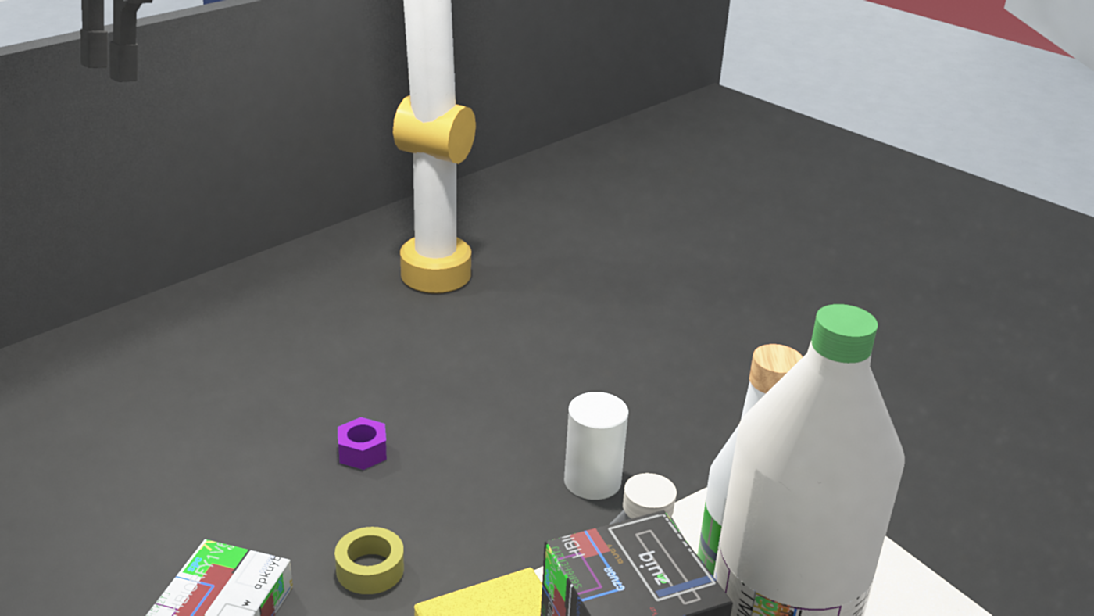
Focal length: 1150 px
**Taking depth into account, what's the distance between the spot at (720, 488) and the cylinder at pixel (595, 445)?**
7.1 in.

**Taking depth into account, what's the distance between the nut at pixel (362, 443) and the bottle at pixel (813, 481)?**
17.9 in.

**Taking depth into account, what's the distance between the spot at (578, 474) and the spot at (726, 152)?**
28.6 in.

